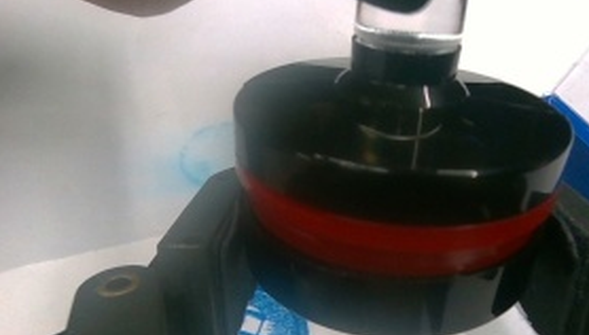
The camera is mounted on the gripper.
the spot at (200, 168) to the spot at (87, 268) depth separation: 37 mm
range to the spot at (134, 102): 242 mm
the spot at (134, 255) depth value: 177 mm
